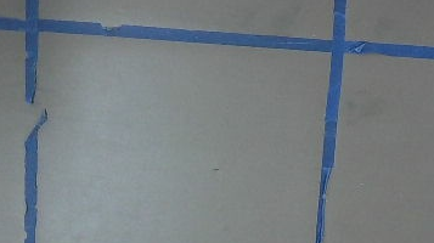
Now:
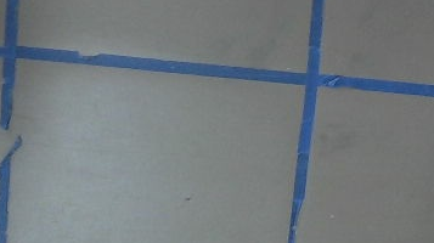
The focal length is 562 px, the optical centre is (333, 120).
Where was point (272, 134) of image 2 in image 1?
[299, 102]
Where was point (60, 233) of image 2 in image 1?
[89, 207]
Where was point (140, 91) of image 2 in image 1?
[165, 62]
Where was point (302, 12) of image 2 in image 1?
out of view
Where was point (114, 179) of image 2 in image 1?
[142, 151]
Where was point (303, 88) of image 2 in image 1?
[329, 55]
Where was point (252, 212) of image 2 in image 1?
[280, 181]
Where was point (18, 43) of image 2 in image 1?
[40, 16]
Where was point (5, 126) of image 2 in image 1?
[30, 100]
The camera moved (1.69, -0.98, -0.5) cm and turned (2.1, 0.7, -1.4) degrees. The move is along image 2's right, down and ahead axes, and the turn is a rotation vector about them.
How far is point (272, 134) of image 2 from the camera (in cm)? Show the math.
Same point in image 1: (299, 102)
Lens distortion: small
Without the rotation = (299, 102) rotated by (-2.1, -0.7, 1.4) degrees = (292, 122)
Disparity in x = 292 − 272 = 20 px
Pixels from centre = 292 − 333 = -41 px
Depth = (focal length × move right − pixels from centre × move ahead) ÷ disparity = (562 × 1.69 − (-41) × (-0.5)) ÷ 20 = (949.78 − 20.5) ÷ 20 = 929.28 ÷ 20 = 46.5 cm
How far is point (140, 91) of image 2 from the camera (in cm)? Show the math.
Same point in image 1: (165, 62)
Lens distortion: small
Without the rotation = (165, 62) rotated by (-2.1, -0.7, 1.4) degrees = (159, 78)
Disparity in x = 159 − 140 = 19 px
Pixels from centre = 159 − 333 = -174 px
Depth = (focal length × move right − pixels from centre × move ahead) ÷ disparity = (562 × 1.69 − (-174) × (-0.5)) ÷ 19 = (949.78 − 87) ÷ 19 = 862.78 ÷ 19 = 45.4 cm
